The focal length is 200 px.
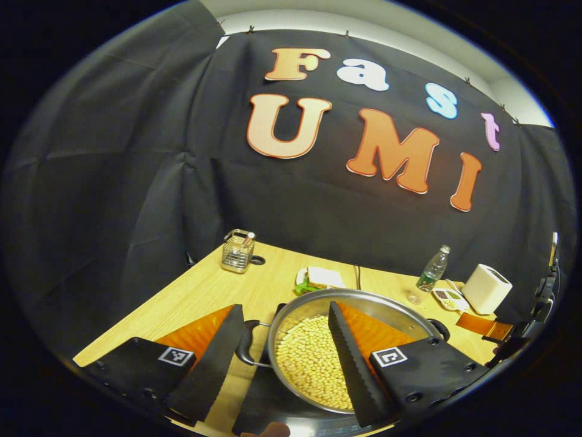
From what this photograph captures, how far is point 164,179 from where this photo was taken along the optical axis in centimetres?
65.0

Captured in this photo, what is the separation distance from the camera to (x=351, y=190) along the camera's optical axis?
0.75 m

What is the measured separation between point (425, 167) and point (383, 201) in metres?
0.27

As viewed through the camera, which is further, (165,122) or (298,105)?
(298,105)

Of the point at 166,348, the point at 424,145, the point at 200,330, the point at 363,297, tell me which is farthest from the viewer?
the point at 424,145

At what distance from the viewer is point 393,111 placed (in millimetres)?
638

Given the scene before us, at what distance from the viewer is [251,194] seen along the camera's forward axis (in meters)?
0.82

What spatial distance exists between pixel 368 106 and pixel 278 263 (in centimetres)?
82.3

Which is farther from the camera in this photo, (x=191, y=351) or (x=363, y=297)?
(x=363, y=297)

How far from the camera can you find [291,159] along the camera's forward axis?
75.8cm

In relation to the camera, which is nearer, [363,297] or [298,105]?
[363,297]

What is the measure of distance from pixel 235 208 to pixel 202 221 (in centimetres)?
18.8

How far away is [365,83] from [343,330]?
98.7cm

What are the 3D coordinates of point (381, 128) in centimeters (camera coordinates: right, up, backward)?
(37.8, 42.2, -66.7)

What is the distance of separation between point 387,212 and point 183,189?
2.971ft

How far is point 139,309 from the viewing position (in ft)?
0.90

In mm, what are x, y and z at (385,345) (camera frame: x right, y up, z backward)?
(51, -76, -73)

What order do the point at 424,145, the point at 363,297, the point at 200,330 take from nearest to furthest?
the point at 200,330
the point at 363,297
the point at 424,145

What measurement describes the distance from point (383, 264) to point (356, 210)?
31.8 centimetres

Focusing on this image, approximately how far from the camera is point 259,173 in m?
0.79

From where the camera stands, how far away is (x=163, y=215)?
69.7 centimetres

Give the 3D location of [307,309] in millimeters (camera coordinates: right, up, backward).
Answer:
(30, -183, -310)

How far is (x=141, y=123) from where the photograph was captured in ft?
1.46
